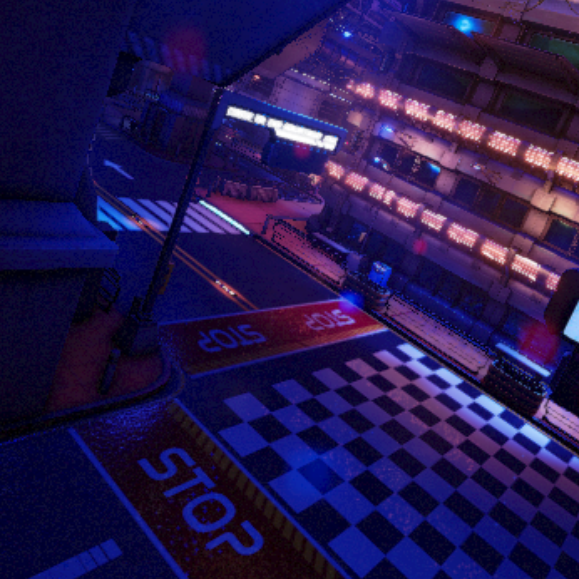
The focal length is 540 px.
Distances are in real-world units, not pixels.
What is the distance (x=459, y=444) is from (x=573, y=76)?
597 inches

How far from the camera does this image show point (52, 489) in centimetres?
1106

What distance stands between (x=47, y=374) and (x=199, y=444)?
361cm

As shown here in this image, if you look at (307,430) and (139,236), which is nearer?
(307,430)

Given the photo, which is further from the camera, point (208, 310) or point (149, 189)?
point (149, 189)

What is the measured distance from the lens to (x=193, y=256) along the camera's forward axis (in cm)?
2320

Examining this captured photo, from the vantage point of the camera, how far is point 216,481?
12434 mm

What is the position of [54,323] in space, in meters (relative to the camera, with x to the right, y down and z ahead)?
(-4.37, 0.53, 11.27)

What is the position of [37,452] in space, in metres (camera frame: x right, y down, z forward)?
(-4.65, 2.95, 11.69)

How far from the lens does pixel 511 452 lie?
1734 cm

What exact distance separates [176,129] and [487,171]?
77.0 ft

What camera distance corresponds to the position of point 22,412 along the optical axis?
39.1 ft

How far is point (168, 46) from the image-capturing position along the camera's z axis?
42.1ft

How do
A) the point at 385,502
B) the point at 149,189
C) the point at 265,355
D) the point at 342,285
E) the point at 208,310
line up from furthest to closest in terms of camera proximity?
the point at 149,189 → the point at 342,285 → the point at 208,310 → the point at 265,355 → the point at 385,502

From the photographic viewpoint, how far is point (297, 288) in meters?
23.9

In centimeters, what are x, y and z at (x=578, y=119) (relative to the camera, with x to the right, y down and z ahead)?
(1287, -752, 2144)

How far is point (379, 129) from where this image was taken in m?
27.7

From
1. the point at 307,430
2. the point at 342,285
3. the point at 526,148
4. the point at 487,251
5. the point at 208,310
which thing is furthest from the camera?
the point at 342,285

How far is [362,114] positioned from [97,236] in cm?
2135

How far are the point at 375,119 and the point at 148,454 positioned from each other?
21012 millimetres

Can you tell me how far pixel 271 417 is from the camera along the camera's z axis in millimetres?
15017

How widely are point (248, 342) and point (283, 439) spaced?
454 cm

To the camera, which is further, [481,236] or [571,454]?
[481,236]
